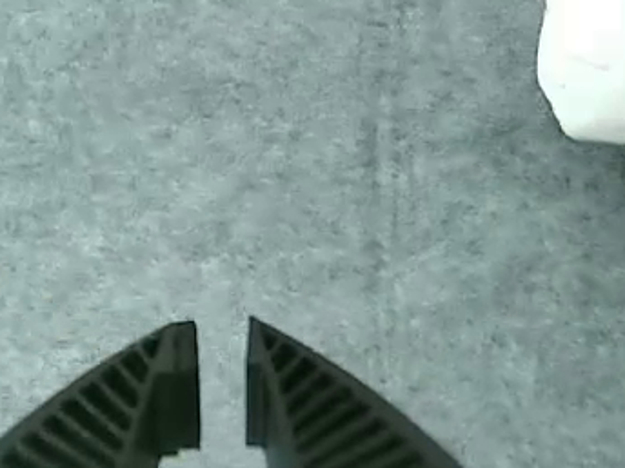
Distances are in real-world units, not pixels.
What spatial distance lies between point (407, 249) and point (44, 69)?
0.163m

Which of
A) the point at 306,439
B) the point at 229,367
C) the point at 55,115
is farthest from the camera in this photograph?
the point at 55,115

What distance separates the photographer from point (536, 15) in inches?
10.68

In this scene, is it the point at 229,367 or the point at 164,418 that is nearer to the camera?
the point at 164,418

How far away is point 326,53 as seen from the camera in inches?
11.41

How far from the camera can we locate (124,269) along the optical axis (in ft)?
1.003

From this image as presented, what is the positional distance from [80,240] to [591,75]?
19.0 centimetres

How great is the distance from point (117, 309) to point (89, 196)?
1.78 inches

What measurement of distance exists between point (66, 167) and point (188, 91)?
59mm

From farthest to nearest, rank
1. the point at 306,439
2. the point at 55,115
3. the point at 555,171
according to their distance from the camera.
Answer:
the point at 55,115 > the point at 555,171 > the point at 306,439

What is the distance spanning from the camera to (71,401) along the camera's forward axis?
0.110 meters

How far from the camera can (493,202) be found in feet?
0.890

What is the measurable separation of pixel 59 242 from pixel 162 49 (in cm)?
8.5

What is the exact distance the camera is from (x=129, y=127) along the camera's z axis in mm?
310

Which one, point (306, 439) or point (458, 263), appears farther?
point (458, 263)

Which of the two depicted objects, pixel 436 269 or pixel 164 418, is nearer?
pixel 164 418

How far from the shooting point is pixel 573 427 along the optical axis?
0.259m

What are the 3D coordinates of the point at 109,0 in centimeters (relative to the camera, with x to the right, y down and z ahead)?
(-8.0, -9.2, 31.5)

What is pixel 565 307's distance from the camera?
0.863 ft

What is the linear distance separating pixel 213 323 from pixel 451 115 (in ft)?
0.362

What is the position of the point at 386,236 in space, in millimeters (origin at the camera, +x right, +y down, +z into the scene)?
(25, 1, 280)

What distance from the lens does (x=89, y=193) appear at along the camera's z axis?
12.29 inches

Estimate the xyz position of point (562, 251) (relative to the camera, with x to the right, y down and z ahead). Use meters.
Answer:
(0.078, 0.005, 0.265)
